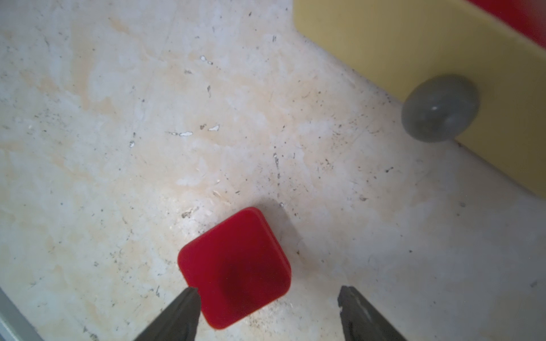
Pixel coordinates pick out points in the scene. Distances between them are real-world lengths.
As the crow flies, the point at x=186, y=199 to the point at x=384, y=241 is 13.6 cm.
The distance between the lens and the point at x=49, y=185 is 14.9 cm.
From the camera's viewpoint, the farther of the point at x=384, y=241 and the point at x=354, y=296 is the point at x=384, y=241.
